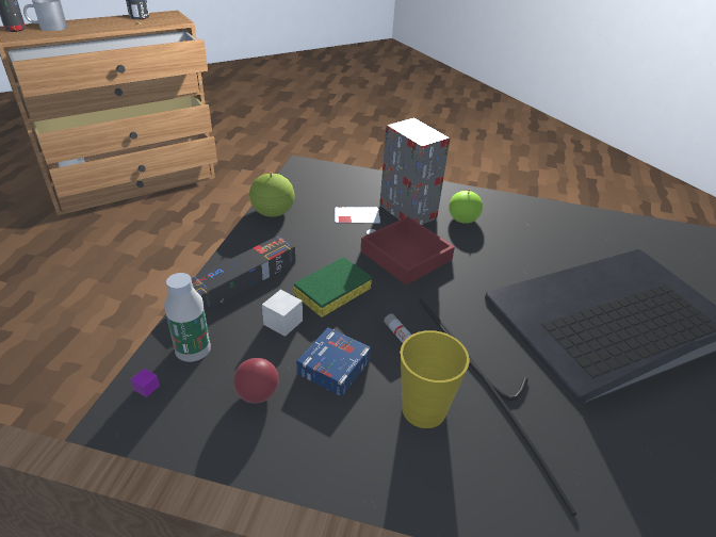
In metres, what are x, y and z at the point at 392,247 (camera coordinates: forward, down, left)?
(0.980, -0.037, -0.062)

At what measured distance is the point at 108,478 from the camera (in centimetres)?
26.5

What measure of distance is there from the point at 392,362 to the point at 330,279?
17.6cm

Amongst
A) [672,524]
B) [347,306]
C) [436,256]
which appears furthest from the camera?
[436,256]

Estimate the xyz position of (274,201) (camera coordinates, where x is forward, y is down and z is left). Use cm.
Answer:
(99.6, -12.1, 15.1)

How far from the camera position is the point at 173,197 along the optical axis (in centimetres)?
234.3

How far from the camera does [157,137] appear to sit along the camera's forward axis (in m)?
2.126

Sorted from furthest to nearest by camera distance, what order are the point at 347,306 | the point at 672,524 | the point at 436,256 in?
the point at 436,256
the point at 347,306
the point at 672,524

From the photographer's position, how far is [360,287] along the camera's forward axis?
869 millimetres

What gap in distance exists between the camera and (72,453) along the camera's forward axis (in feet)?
0.903

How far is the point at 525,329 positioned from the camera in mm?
818

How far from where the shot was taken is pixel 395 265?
0.907 m

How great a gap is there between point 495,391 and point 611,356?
19.0cm

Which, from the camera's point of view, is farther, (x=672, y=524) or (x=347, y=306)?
(x=347, y=306)

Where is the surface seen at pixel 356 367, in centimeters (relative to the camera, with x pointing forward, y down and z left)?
(73.1, 13.1, 0.2)

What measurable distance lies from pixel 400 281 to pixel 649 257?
1.514ft

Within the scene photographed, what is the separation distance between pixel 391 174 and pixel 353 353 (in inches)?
16.09

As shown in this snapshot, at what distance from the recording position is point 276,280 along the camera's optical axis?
2.951 ft

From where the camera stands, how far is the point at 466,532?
589 mm

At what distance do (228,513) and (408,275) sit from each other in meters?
0.663

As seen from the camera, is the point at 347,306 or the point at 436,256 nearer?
the point at 347,306

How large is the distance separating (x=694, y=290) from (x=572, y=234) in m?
0.227
